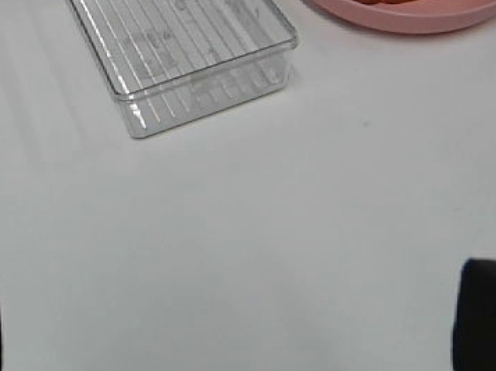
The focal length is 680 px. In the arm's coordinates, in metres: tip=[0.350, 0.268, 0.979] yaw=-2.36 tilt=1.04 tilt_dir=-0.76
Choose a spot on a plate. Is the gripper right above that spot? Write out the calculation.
Plate: pixel (423, 15)
Going straight down, the gripper lands: below the picture
Gap right in the picture ≈ 0.144 m
Gap up in the picture ≈ 0.340 m
Picture right, in the arm's axes = (cos(yaw), sin(yaw)) = (cos(-2.36), sin(-2.36)) = (-0.710, -0.704)
Picture up, in the arm's axes = (-sin(yaw), cos(yaw)) = (0.704, -0.710)
Move = gap right · picture right + gap up · picture up = 0.144 · (-0.710, -0.704) + 0.340 · (0.704, -0.710) = (0.137, -0.343) m
Target = tip + move = (0.350, 0.268) + (0.137, -0.343) = (0.487, -0.075) m
Length of the move = √(0.137² + (-0.343)²) = 0.369 m
Lined up (within 0.02 m)? 0.369 ≥ 0.02, so no
